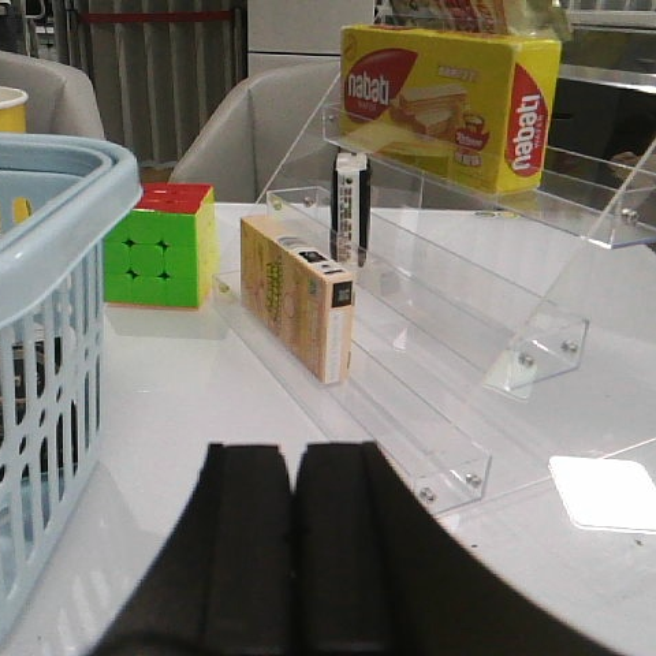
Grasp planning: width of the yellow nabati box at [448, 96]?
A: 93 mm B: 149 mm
A
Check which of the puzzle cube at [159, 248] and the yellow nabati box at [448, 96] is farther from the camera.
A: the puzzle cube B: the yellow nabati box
A
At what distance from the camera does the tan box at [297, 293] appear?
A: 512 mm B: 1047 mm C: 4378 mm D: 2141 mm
A
